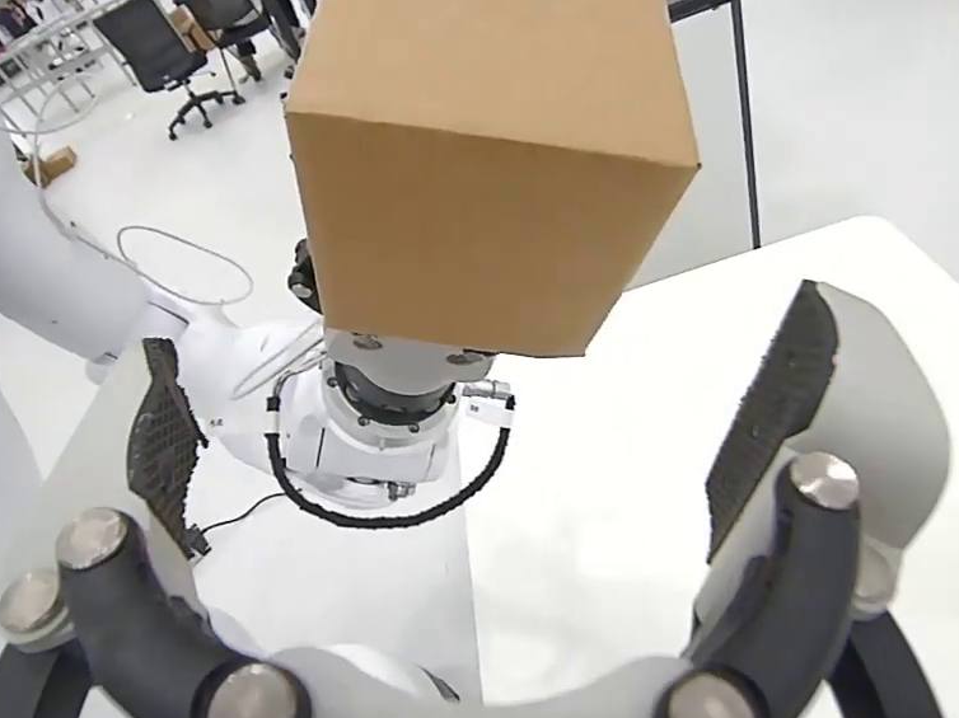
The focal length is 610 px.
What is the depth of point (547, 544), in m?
0.612
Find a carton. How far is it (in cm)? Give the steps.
Location: (482, 159)
Edge pixels: (287, 104), (697, 172)
Span in pixels = √((697 - 287)² + (172 - 104)²) = 416 px
True span ≈ 8.0 cm
Distance from the camera = focal length · true span / span in pixels = 610 · 8.0 / 416 = 11.7 cm
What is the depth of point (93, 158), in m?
4.266
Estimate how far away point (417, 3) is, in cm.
13.2
